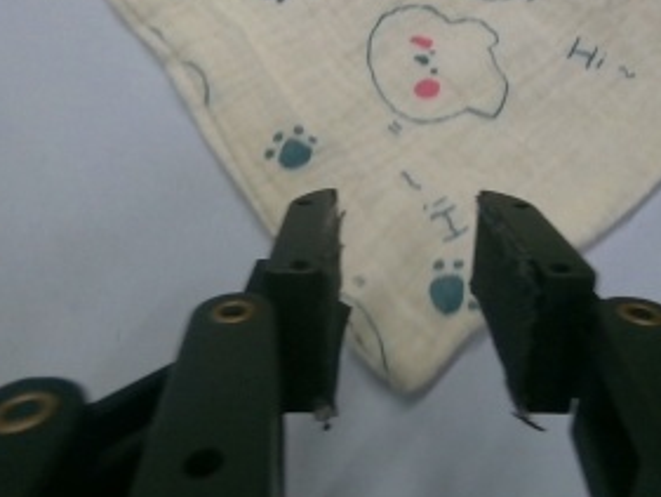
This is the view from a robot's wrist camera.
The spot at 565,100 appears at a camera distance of 7 inches.
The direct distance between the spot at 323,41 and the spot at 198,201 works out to 3 inches.
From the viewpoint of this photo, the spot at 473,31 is 7 inches away.
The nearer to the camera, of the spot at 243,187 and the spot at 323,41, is the spot at 243,187.
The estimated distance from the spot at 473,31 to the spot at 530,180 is 3 inches.
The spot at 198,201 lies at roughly 6 inches from the camera.
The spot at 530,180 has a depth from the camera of 6 inches.
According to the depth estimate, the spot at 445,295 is 6 inches from the camera.
